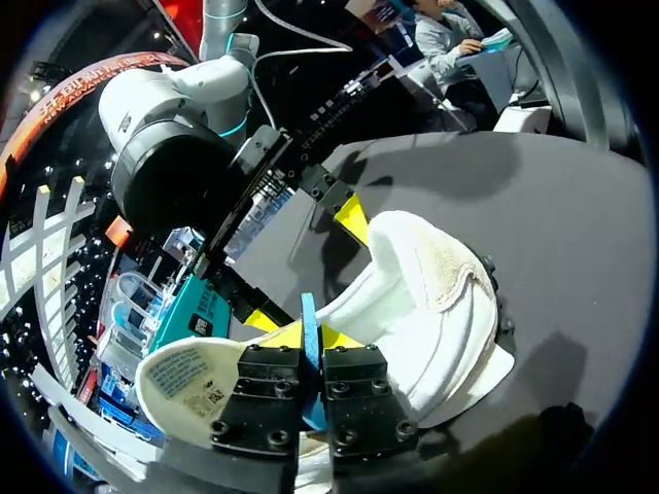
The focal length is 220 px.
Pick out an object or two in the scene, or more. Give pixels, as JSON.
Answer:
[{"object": "shoe tongue", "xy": [158, 399]}, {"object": "printed label", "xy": [189, 369]}]

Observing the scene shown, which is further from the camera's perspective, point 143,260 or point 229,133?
point 143,260

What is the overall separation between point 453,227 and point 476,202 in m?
0.040

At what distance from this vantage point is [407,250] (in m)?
0.071

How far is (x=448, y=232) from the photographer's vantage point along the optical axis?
0.195 metres

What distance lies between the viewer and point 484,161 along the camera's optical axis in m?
0.201

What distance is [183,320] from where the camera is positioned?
0.367 meters

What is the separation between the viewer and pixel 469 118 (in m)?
1.138

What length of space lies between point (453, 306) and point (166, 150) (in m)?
0.143

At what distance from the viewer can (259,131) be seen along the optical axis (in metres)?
0.130

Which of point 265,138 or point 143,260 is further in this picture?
point 143,260

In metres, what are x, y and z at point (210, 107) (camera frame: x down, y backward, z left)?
(-0.175, -0.207, 0.140)

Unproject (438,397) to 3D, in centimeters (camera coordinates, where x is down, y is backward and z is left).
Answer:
(6.4, -6.6, -4.9)

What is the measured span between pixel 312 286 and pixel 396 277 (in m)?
0.226

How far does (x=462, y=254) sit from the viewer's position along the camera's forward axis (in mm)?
71

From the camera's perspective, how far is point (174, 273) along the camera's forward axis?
475.5cm

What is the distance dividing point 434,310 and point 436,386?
0.112ft
